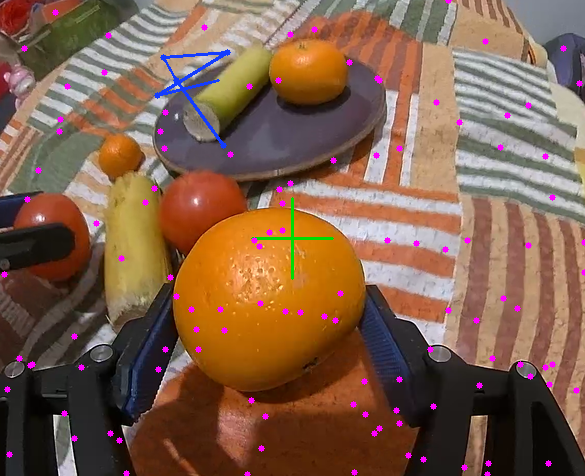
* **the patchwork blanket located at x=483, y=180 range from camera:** 19.1 cm.
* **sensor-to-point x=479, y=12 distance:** 33.7 cm.
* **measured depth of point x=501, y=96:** 23.3 cm.
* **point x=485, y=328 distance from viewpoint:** 13.9 cm.
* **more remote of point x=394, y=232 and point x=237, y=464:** Point x=394, y=232.
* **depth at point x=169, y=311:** 9.9 cm.
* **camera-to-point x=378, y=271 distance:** 15.8 cm.
